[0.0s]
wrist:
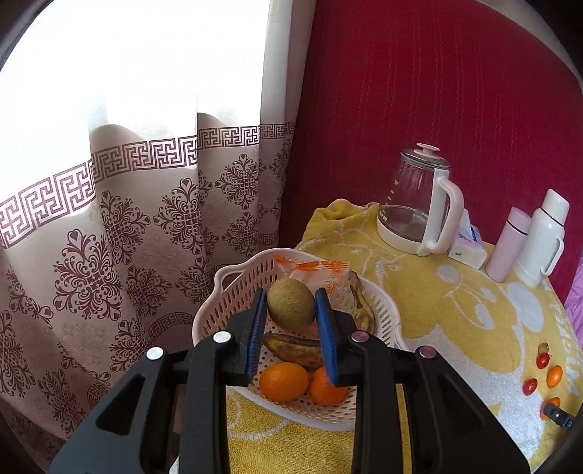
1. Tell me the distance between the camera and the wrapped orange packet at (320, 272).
Approximately 22.1 cm.
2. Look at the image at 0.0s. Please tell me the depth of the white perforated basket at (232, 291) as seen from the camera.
It's about 20.2 cm away.
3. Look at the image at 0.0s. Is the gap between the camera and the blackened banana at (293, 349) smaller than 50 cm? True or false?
True.
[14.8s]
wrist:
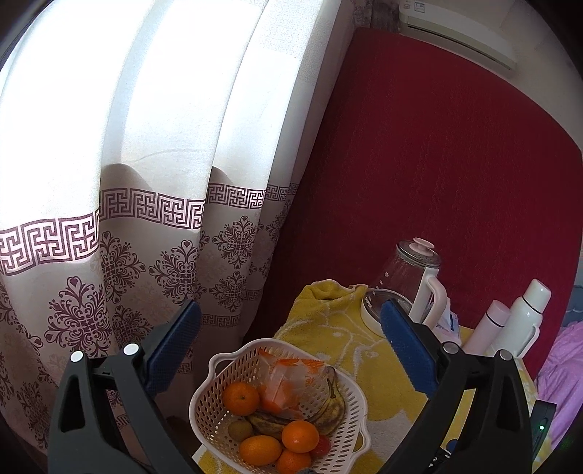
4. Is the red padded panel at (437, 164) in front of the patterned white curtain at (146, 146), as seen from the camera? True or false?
False.
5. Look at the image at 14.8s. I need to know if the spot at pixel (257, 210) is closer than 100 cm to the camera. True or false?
True.
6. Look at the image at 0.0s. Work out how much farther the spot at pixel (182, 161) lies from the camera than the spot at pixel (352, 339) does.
Close to 24.1 cm.
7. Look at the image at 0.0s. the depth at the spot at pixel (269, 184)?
Around 74.3 cm.
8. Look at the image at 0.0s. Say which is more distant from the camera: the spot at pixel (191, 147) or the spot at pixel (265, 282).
My answer is the spot at pixel (191, 147).
